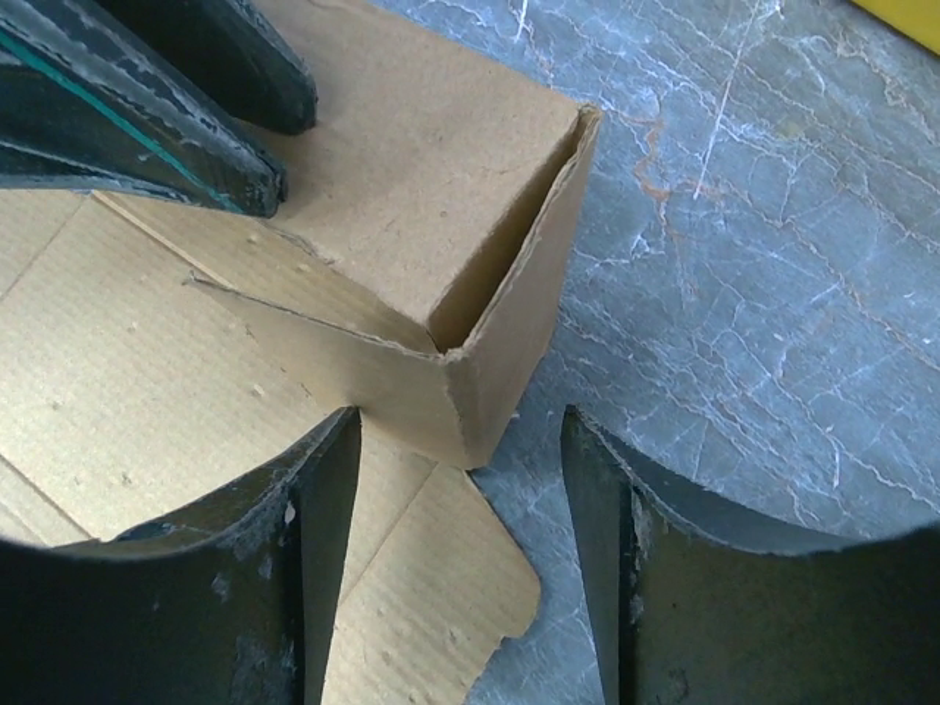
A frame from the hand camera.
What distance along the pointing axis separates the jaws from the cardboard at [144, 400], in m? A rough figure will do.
Estimated 0.03m.
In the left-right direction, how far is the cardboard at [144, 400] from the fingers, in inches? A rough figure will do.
4in left, approximately.
